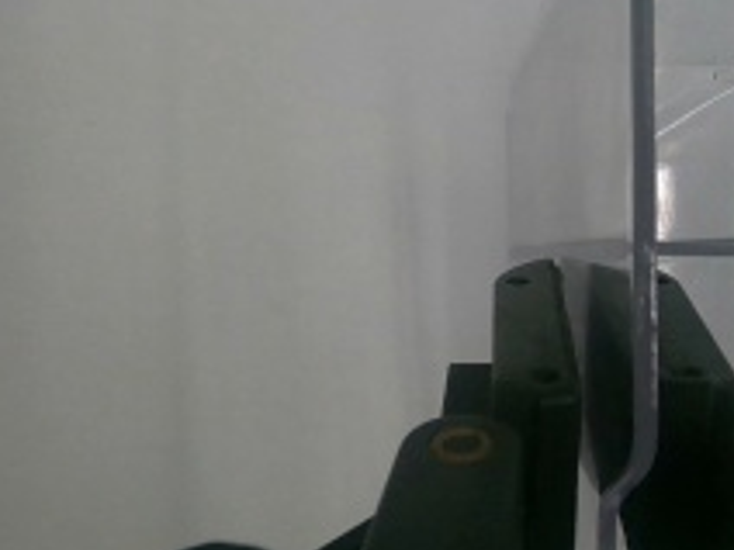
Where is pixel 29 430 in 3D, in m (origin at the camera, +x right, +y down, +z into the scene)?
(-0.079, 0.037, 0.196)

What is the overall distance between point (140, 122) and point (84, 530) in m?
0.101

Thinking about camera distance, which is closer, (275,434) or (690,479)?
(690,479)

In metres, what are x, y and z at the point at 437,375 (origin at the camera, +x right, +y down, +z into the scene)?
(0.020, 0.027, 0.202)

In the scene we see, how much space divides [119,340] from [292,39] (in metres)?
0.090

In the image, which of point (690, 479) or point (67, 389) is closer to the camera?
point (690, 479)

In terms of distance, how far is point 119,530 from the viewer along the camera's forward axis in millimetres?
195

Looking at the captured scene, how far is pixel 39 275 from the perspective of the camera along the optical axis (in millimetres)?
199

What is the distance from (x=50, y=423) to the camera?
19.6 centimetres

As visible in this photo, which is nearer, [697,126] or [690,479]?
[690,479]

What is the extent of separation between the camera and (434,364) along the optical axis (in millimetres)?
202

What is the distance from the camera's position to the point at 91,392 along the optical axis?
19.8 centimetres

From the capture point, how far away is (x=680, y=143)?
8.39 inches

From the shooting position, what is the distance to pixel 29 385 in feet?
0.645

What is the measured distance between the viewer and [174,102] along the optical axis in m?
0.205

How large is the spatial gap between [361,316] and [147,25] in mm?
94

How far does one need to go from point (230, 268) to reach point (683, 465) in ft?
0.491

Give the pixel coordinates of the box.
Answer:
(642, 119)
